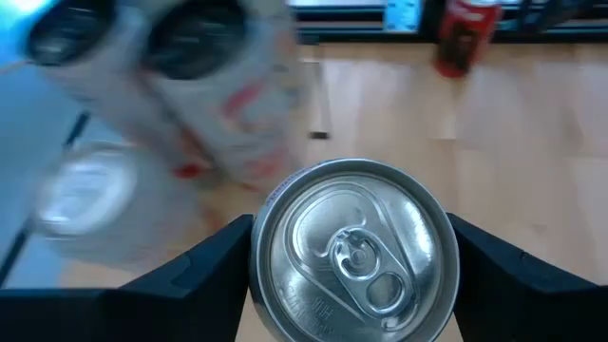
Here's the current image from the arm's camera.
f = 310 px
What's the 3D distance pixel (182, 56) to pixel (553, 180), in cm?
45.3
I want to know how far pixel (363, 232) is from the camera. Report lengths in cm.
8.6
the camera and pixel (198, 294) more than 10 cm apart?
no
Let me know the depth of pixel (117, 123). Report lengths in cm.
18.1
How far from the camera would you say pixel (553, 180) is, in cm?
38.9
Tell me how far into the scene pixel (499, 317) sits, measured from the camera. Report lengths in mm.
64
